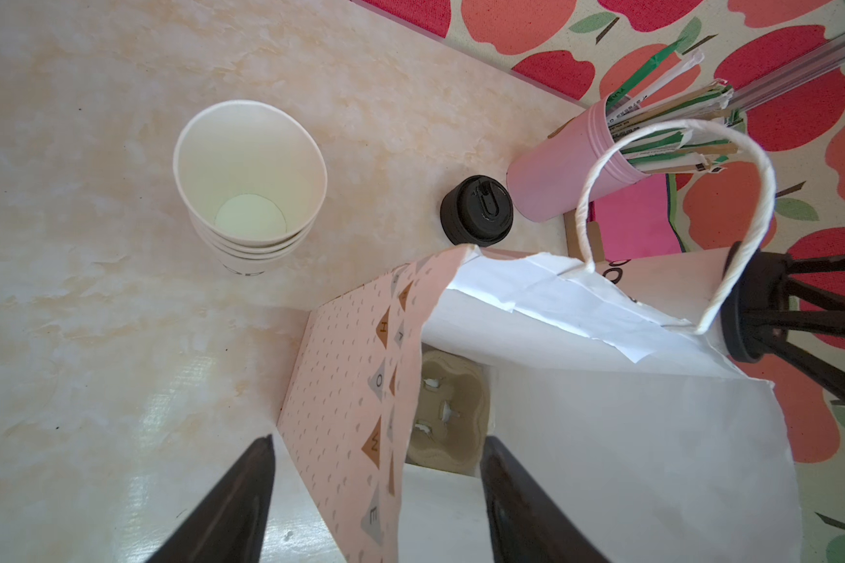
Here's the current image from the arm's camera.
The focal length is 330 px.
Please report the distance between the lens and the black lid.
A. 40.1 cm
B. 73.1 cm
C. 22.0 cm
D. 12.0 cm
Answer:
A.
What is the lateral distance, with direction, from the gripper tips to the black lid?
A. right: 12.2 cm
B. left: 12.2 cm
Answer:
A.
